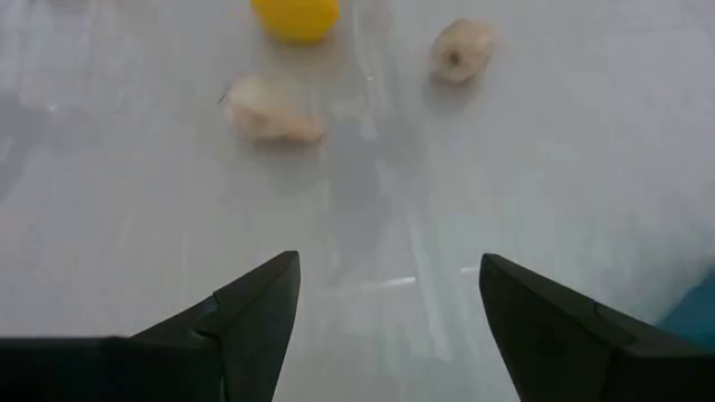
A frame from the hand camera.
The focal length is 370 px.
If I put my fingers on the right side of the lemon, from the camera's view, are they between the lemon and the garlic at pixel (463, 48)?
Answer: yes
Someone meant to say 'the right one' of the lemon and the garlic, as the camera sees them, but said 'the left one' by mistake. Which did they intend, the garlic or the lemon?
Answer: the garlic
